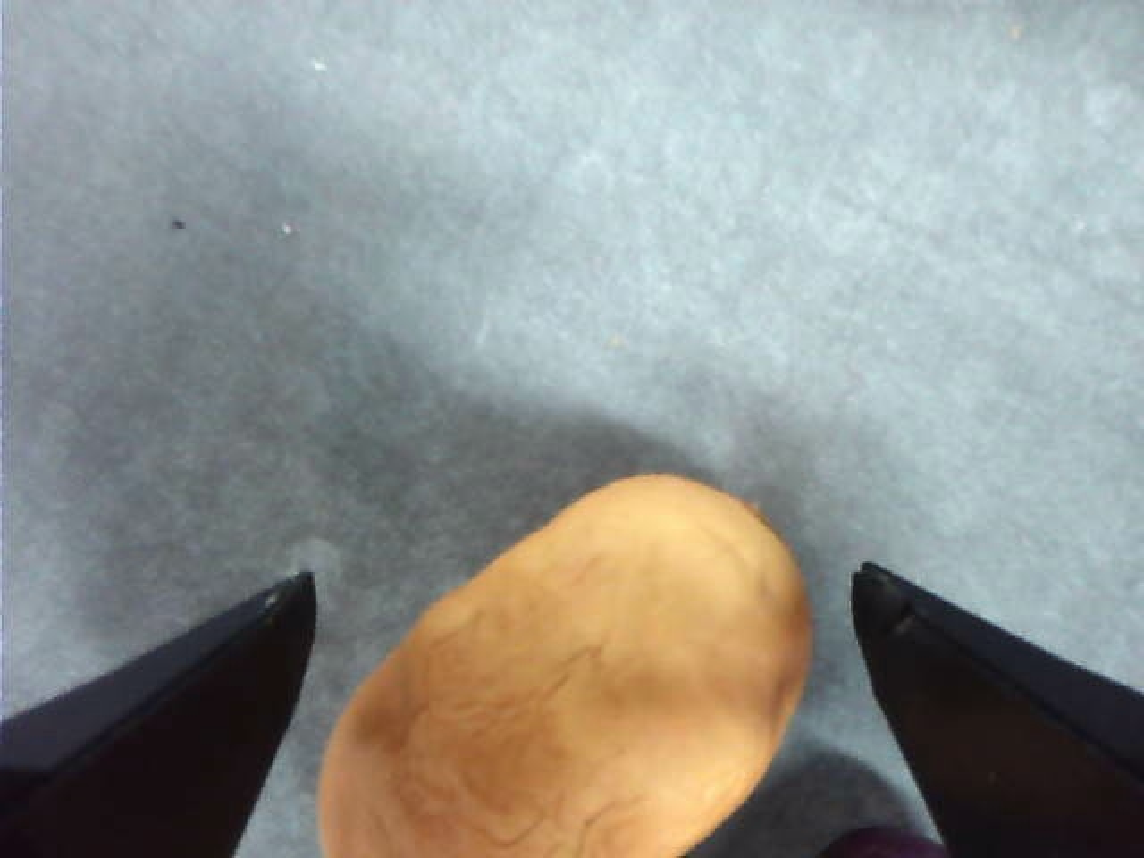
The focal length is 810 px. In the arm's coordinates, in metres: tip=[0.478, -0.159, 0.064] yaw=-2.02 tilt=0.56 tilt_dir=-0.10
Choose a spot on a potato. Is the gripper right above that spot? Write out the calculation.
Potato: at (581, 689)
Going straight down, the gripper lands at: (585, 594)
Gap right in the picture: about 0.003 m
Gap up in the picture: about -0.013 m
Picture right, in the arm's axes = (cos(yaw), sin(yaw)) = (cos(-2.02), sin(-2.02)) = (-0.434, -0.901)
Picture up, in the arm's axes = (-sin(yaw), cos(yaw)) = (0.901, -0.434)
Move = gap right * picture right + gap up * picture up = 0.003 * (-0.434, -0.901) + (-0.013) * (0.901, -0.434) = (-0.013, 0.003) m
Goal = tip + move = (0.478, -0.159) + (-0.013, 0.003) = (0.465, -0.156) m
Distance to move = sqrt((-0.013)^2 + 0.003^2) = 0.013 m
Lined up (within 0.02 m)? 0.013 < 0.02, so yes
